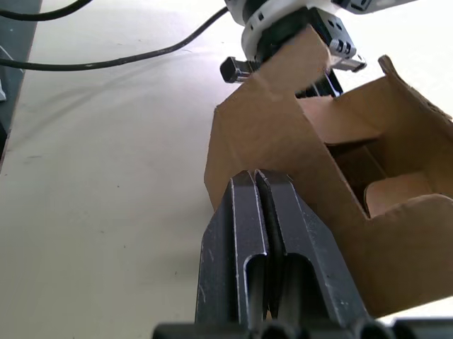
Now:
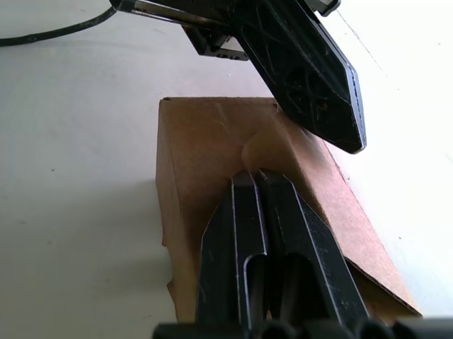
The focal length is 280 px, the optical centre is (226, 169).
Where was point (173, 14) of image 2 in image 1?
moved
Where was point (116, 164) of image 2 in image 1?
[171, 182]
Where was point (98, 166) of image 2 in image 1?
[157, 185]
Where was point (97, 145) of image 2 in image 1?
[153, 168]
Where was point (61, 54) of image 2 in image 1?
[113, 94]
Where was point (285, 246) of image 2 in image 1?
on the gripper
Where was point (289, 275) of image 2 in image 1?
on the gripper
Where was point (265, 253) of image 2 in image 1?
on the gripper
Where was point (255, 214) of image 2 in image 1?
on the gripper
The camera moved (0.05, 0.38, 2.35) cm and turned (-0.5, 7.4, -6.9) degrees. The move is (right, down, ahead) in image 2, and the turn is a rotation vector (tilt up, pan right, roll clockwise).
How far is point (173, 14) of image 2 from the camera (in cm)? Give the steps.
Same point in image 1: it moved, so can't triangulate
Depth by eye ≈ 10.0 cm
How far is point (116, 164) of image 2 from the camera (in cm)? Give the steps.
Same point in image 1: (171, 182)
Lens distortion: small
Without the rotation = (171, 182) rotated by (0.5, -7.4, 6.9) degrees = (131, 171)
Disparity in x = 131 − 116 = 15 px
Pixels from centre = 131 − 226 = -95 px
Depth = (focal length × move right − pixels from centre × move ahead) / disparity = (280 × 0.05 − (-95) × 2.35) / 15 = (14 − (-223.25)) / 15 = 237.25 / 15 = 15.8 cm
